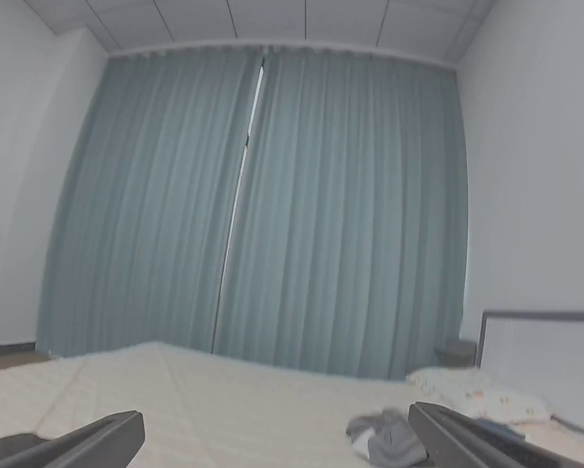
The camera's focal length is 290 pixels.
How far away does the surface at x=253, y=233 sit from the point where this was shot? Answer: Depth: 202 centimetres.
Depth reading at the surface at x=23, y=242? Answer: 176 centimetres.
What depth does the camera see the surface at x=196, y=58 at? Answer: I'd estimate 242 centimetres.
